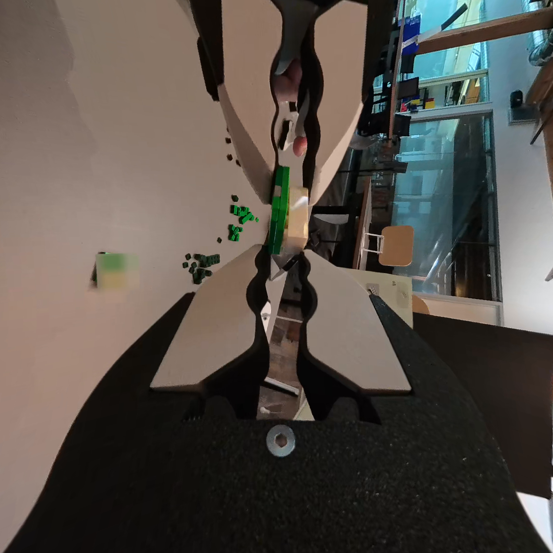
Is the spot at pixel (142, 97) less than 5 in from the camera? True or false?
false
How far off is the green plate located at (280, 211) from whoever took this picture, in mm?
Close to 114 mm.
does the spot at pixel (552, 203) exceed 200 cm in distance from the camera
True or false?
true
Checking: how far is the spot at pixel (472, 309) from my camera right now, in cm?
The camera is 337.4 cm from the spot at pixel (472, 309).
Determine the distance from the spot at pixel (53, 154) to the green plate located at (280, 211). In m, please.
Around 0.244 m.
